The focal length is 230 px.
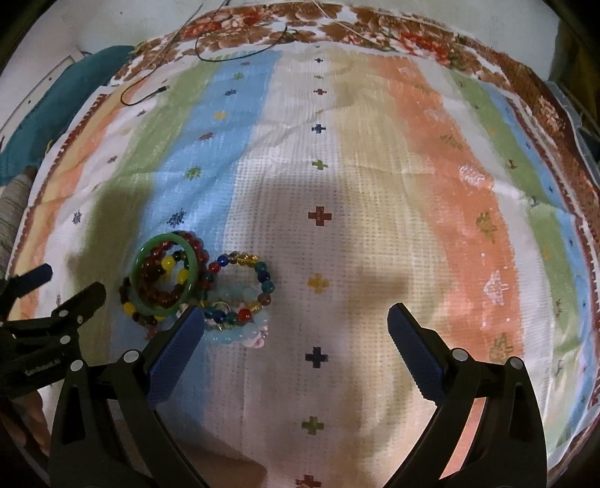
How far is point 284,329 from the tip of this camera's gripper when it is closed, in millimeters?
45

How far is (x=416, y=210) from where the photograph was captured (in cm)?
19.9

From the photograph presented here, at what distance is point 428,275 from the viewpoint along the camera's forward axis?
175 mm

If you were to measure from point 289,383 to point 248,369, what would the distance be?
0.032 m

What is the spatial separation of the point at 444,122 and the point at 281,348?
37.1cm

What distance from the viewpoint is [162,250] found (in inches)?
7.61

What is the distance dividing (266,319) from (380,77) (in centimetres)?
41.3

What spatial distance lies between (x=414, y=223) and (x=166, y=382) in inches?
8.44

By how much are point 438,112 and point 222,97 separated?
346 millimetres

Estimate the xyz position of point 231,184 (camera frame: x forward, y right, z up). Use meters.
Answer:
(0.217, -0.068, 0.061)

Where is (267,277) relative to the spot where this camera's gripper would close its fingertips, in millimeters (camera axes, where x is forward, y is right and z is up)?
(41, -25, 12)

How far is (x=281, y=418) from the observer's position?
0.449ft

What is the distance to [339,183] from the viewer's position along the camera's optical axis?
21.1 centimetres

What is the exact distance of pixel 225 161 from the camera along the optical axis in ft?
0.761

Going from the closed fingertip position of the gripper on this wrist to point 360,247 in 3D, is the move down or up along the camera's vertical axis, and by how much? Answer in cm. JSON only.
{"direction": "up", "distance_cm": 3.5}

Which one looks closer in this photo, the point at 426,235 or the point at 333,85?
the point at 426,235

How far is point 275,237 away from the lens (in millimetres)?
192

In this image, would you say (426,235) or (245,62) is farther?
(245,62)

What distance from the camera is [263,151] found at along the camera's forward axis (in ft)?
0.761

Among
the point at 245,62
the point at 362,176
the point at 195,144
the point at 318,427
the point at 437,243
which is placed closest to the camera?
the point at 318,427

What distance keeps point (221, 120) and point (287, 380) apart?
30.8 centimetres

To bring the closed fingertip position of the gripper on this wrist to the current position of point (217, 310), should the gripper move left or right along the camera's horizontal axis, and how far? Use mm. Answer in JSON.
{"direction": "left", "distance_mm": 60}

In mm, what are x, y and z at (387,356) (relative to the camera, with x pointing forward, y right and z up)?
(152, 67, -84)

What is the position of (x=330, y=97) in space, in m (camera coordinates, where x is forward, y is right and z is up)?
(0.280, 0.044, 0.211)

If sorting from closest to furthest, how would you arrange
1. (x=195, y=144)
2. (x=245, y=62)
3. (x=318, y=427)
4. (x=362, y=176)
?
(x=318, y=427)
(x=362, y=176)
(x=195, y=144)
(x=245, y=62)

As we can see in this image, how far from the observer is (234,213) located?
20.4 cm
